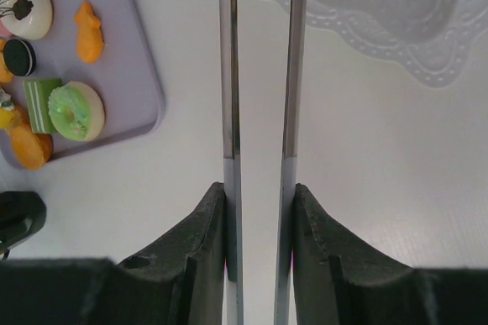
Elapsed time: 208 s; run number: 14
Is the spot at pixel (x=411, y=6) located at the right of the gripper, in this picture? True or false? true
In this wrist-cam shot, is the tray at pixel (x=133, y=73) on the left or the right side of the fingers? left
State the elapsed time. 208 s
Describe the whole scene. A gripper with two long, straight fingers is held over a pale, plain surface. At the upper left, a purplish-grey tray holds a collection of small colourful objects, including orange, green and black ones. A pale item with a decorative scalloped edge is at the upper right, and a black object sits at the left edge.
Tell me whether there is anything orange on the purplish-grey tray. Yes, there is.
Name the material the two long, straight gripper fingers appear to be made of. Shiny metal
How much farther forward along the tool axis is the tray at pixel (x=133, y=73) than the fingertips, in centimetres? around 22.7 centimeters
